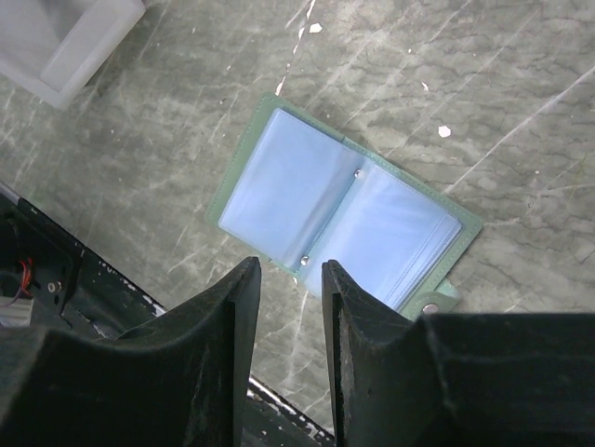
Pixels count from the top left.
What distance separates the surface at (288, 255) from the camera? Answer: about 255 millimeters
Work out how far the surface at (257, 151) is from the camera's viewpoint. Answer: about 237 millimeters
If I'm looking through this camera, how far away is the surface at (190, 331)? Answer: about 75 millimeters
quick check: the surface at (291, 159) or the surface at (162, 127) closer to cam? Answer: the surface at (291, 159)
How far does the camera sit from the surface at (203, 57)? Answer: about 286 millimeters
How far back from the lens is the surface at (282, 223)? Answer: about 252 millimeters
